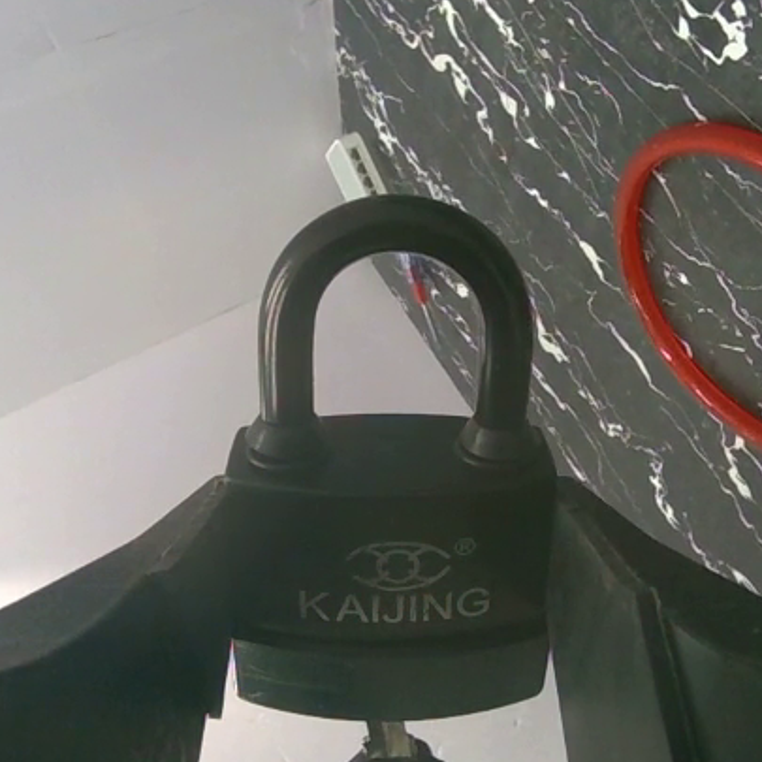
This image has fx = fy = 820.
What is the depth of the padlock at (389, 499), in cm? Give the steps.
True span ~ 8.7 cm
Opposite edges: (379, 720), (405, 195)
Span in the image = sqrt((405 - 379)**2 + (720 - 195)**2) = 526 px
Depth = focal length * true span / span in the image = 820 * 8.7 / 526 = 13.6 cm
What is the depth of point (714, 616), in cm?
8.2
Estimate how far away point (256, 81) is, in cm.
73.5
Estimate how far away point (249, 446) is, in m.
0.134
